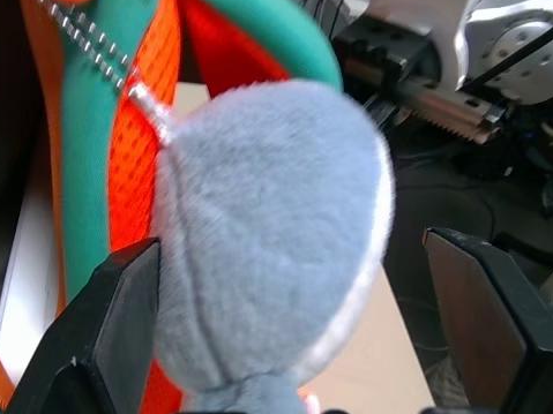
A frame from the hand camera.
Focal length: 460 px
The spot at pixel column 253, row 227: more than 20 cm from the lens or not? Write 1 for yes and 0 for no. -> 0
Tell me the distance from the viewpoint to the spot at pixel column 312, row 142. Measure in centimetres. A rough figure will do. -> 13 cm
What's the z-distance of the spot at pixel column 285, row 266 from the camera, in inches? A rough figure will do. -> 5 in
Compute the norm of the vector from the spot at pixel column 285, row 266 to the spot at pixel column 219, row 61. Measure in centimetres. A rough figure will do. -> 8 cm
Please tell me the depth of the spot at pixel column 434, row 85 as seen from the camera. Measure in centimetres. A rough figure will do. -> 22 cm
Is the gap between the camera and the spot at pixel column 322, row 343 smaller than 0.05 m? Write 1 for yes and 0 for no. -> 0
